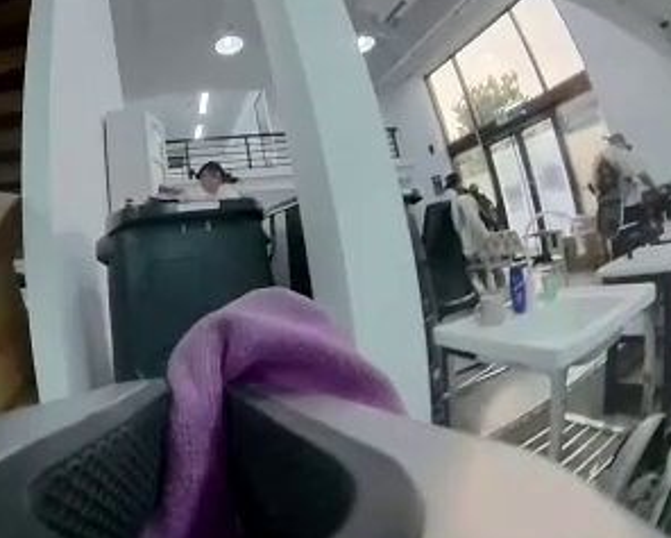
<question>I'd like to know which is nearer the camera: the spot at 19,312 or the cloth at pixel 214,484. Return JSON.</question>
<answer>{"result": "cloth at pixel 214,484"}</answer>
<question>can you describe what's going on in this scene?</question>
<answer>a gripper is holding a purple cloth inside a bright, high-ceilinged room with white pillars and tall windows. there's a big dark bin behind the cloth and a white table with a few bottles on it to the right. a few people are in the background.</answer>
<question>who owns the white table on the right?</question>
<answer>can't tell from the photo</answer>
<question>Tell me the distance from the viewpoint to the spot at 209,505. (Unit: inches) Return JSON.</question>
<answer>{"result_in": 4}</answer>
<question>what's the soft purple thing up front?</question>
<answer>a cloth held in the gripper</answer>
